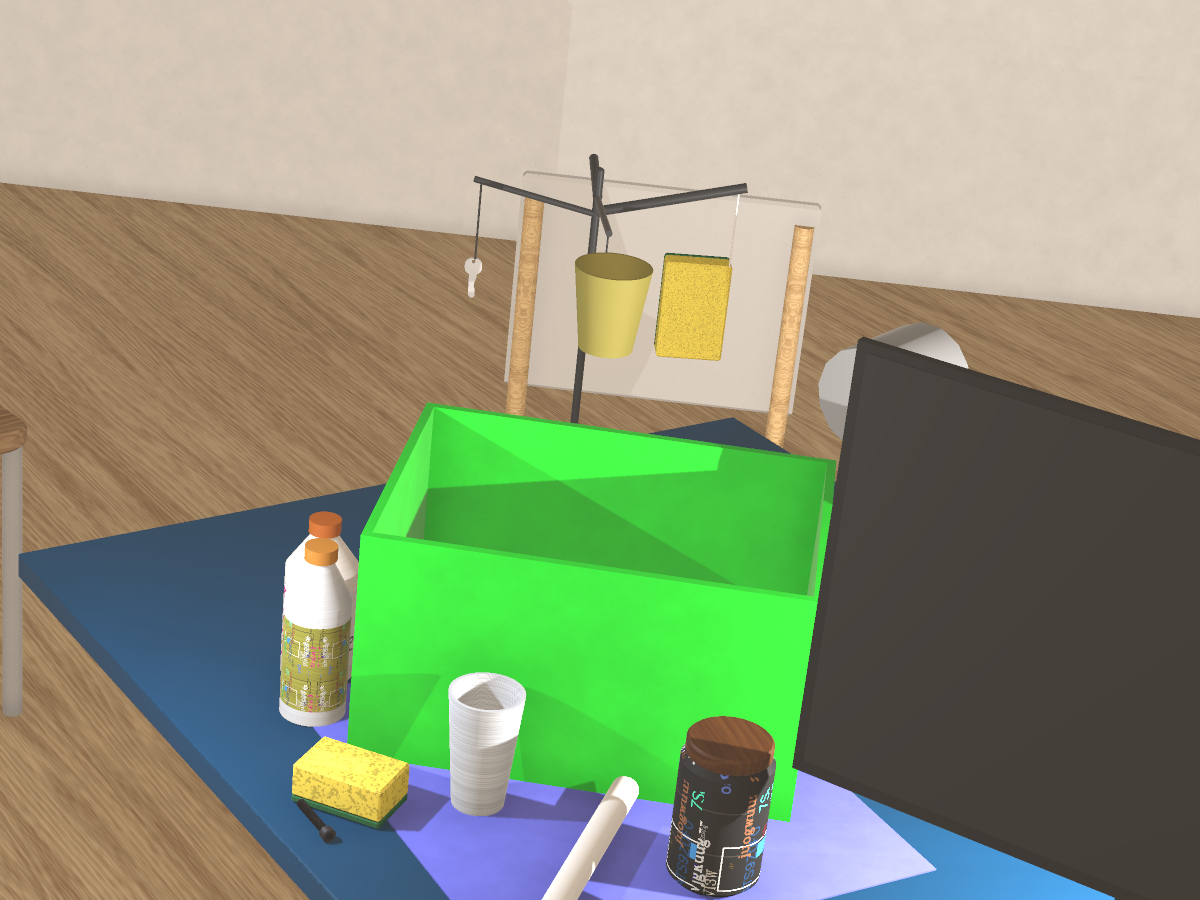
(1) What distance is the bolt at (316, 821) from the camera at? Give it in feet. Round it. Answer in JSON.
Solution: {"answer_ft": 7}
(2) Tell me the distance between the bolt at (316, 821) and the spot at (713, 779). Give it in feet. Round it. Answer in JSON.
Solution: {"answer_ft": 1}
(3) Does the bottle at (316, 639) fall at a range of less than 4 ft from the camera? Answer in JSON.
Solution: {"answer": false}
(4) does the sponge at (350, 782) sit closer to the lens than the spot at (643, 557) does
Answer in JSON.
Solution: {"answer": true}
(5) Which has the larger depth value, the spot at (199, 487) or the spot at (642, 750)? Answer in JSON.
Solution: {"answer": "spot at (199, 487)"}
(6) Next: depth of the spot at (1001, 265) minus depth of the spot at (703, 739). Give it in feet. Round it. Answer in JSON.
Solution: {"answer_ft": 12}
